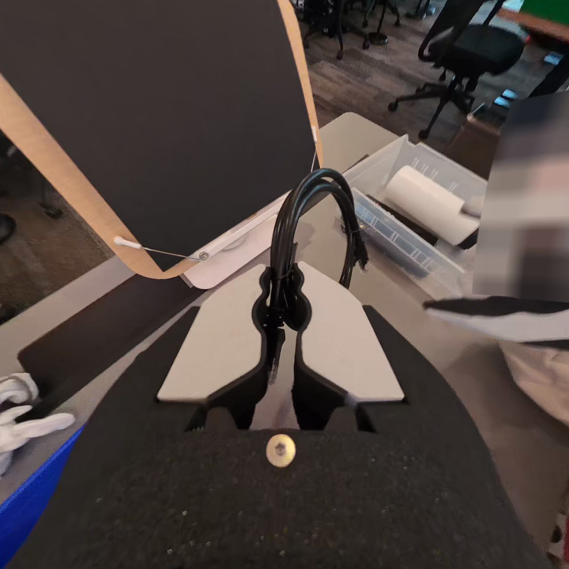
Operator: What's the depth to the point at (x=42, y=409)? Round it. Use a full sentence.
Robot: In this image, the depth of the point at (x=42, y=409) is roughly 34 cm.
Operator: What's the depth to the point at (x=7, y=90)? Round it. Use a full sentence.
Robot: In this image, the depth of the point at (x=7, y=90) is roughly 18 cm.
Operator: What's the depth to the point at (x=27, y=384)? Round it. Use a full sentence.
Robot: In this image, the depth of the point at (x=27, y=384) is roughly 33 cm.
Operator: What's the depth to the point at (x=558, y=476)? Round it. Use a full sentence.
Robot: In this image, the depth of the point at (x=558, y=476) is roughly 33 cm.
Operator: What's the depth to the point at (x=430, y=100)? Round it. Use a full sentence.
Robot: In this image, the depth of the point at (x=430, y=100) is roughly 206 cm.
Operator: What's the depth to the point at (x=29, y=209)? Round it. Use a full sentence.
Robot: In this image, the depth of the point at (x=29, y=209) is roughly 134 cm.
